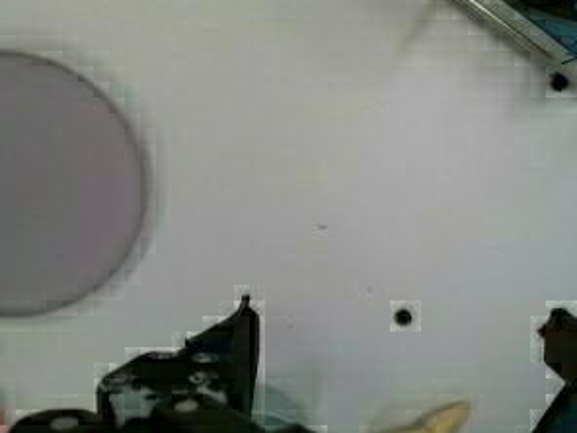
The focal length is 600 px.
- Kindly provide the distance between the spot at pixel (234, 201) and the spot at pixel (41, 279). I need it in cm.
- About 18.4cm
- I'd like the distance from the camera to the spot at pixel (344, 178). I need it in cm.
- About 58.2cm
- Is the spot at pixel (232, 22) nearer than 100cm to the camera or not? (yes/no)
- Yes
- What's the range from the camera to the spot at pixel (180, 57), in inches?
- About 22.1in
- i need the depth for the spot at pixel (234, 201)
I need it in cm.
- About 56.8cm
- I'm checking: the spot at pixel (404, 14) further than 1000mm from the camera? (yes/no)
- No
